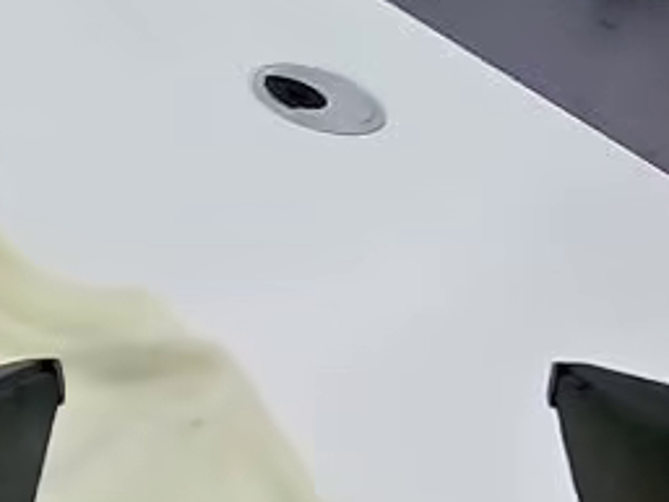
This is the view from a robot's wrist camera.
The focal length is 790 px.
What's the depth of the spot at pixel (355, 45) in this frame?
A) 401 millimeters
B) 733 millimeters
A)

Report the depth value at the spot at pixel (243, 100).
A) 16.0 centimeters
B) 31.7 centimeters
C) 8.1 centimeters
B)

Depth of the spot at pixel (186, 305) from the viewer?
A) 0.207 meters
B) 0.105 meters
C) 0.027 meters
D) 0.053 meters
A)

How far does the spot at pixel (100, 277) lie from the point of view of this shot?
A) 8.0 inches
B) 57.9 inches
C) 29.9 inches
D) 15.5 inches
A)

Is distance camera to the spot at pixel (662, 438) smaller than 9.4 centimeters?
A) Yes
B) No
A)

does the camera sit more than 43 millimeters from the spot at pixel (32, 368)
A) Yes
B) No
A)

